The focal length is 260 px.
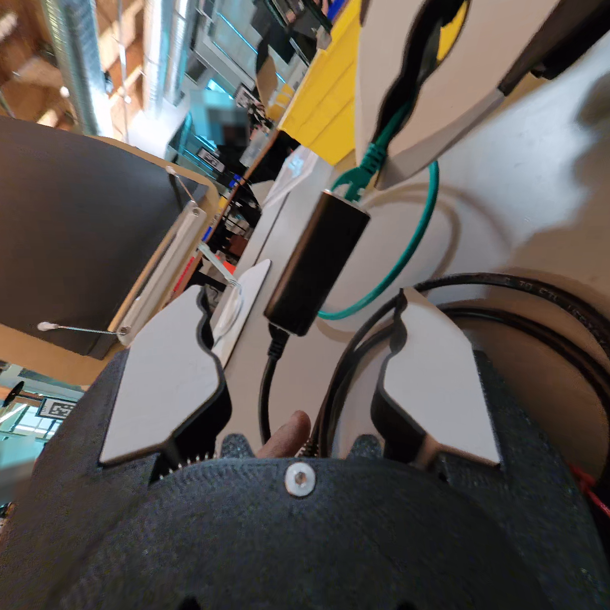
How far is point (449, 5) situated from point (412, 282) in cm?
12.6

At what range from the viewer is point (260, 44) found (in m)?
2.033

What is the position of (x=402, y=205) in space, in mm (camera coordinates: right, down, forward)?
(85, -87, 224)

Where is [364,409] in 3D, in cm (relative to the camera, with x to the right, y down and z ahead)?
(3.6, 6.4, 15.7)

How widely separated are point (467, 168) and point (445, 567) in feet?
0.716

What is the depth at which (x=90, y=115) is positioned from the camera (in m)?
3.480

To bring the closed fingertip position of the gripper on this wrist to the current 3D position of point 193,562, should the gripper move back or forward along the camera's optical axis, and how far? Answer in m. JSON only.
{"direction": "back", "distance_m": 0.104}

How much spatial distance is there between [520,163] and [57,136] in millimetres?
585

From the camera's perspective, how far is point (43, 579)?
0.042 meters

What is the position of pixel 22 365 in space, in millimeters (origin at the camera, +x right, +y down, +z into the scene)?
(-331, 70, 299)

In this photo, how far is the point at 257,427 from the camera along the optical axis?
0.242 metres

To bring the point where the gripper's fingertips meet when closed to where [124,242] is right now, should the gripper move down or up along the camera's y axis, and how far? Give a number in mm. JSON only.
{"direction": "up", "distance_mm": 76}

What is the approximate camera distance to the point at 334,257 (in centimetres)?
9.9

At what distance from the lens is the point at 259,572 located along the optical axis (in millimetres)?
39

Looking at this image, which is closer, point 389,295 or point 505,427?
point 505,427

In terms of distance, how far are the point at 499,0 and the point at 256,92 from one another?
4757mm

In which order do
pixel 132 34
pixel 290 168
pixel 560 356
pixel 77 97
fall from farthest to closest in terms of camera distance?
pixel 132 34 > pixel 77 97 > pixel 290 168 > pixel 560 356

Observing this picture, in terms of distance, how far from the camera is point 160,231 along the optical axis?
365mm

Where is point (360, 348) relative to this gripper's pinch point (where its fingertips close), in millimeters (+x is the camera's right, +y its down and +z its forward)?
(40, 40, 34)

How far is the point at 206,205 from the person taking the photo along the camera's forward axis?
401 mm

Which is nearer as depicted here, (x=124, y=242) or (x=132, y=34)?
(x=124, y=242)

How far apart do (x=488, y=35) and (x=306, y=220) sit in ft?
1.111

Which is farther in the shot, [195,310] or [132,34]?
[132,34]

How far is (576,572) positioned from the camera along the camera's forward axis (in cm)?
4.2

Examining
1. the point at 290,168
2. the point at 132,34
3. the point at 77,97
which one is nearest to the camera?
the point at 290,168

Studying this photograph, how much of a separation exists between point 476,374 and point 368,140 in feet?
0.358

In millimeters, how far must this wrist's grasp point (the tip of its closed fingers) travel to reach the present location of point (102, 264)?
332
